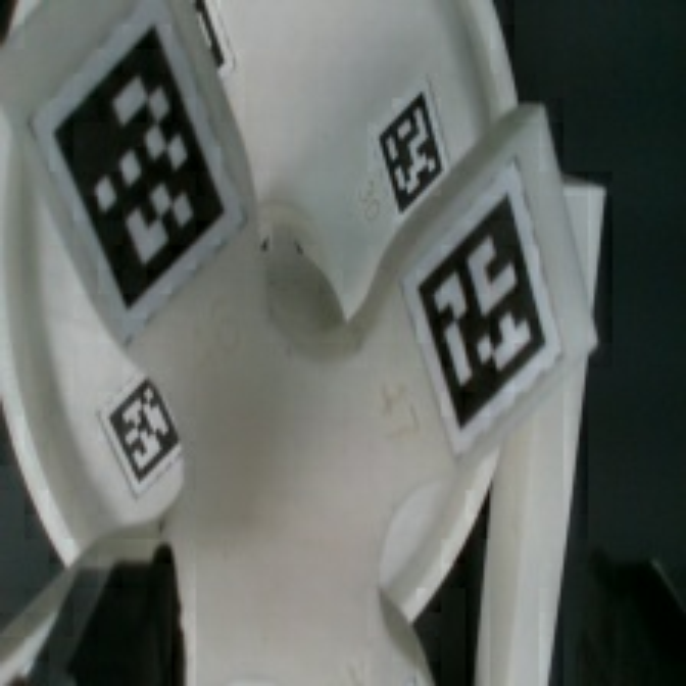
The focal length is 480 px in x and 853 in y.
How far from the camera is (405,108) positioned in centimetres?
19.5

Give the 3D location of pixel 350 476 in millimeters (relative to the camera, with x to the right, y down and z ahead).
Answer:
(1, 15, 96)

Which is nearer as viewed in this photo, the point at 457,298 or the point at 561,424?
the point at 457,298

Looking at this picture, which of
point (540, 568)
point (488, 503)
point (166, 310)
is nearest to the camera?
point (166, 310)

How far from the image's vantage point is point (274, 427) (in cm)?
9.2

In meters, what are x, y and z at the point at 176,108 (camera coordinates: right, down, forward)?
(-0.029, -0.022, 0.082)

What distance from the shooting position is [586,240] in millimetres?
187

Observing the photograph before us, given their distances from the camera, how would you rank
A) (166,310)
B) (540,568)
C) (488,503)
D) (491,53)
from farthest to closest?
1. (488,503)
2. (540,568)
3. (491,53)
4. (166,310)

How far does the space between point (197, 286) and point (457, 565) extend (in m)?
0.18

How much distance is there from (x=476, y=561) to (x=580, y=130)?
0.402 ft

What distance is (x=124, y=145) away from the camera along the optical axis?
0.268ft

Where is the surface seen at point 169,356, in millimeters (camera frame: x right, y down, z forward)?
(-32, 2, 88)

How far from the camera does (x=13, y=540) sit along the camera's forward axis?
7.98 inches

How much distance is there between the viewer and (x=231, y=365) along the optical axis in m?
0.09

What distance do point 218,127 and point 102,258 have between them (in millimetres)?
24

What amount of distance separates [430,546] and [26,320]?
17.5cm

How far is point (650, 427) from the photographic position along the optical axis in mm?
242

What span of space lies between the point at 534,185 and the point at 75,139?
81mm

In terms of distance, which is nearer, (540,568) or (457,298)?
(457,298)

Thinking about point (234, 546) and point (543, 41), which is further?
point (543, 41)

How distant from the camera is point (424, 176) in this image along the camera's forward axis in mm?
201

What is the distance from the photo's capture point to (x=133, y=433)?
20.0 centimetres
